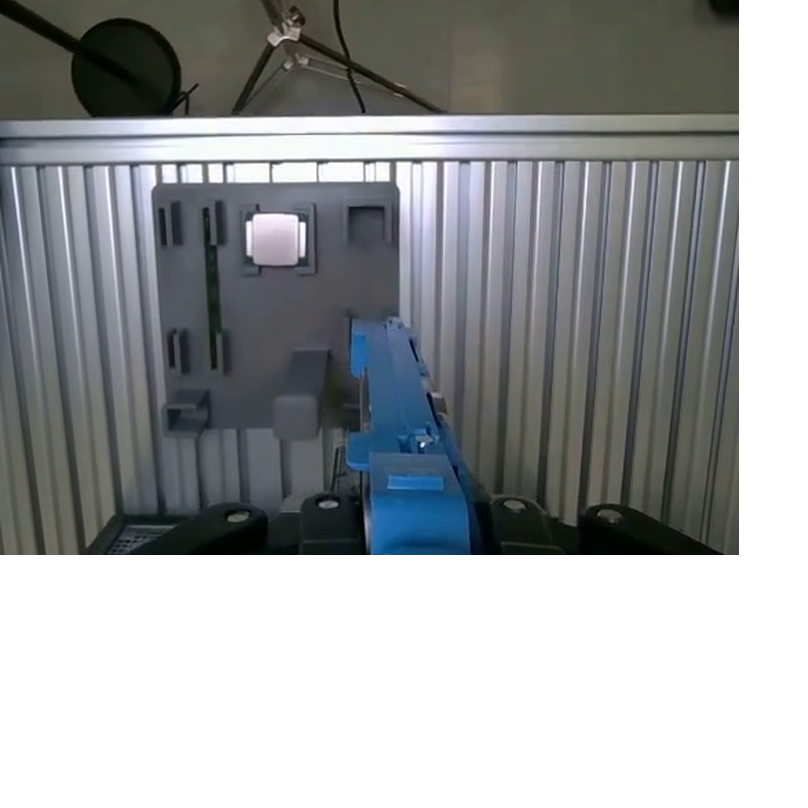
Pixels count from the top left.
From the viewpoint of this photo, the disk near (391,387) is 157 mm away.
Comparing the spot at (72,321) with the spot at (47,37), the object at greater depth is the spot at (47,37).
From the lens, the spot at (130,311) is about 464 mm away.
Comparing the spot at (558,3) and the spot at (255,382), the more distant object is the spot at (558,3).
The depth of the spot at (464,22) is 1210 mm.
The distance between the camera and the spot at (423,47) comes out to 1212 mm.
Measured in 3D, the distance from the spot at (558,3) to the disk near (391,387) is 1304 mm.
